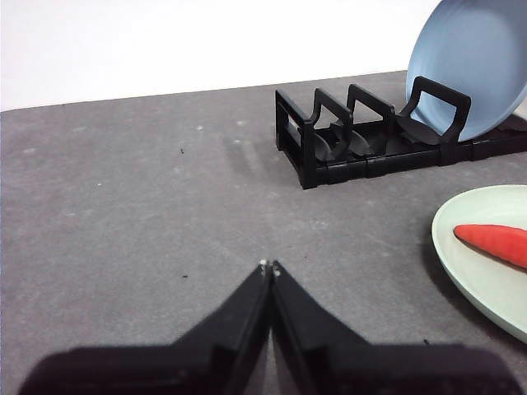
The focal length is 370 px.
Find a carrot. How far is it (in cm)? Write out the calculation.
Pixel: (504, 242)
Endpoints: (488, 252), (499, 226)
Apparent size = √((499 - 488)² + (252 - 226)²) = 28 px
Physical size ≈ 2.3 cm
Depth = focal length × physical size / apparent size = 370 × 2.3 / 28 = 30.4 cm
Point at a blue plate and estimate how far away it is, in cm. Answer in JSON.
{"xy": [471, 47], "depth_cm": 47.2}
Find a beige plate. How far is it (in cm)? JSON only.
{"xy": [495, 287], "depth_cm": 28.3}
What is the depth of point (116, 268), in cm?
31.8
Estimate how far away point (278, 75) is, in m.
0.778
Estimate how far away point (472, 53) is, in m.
0.470
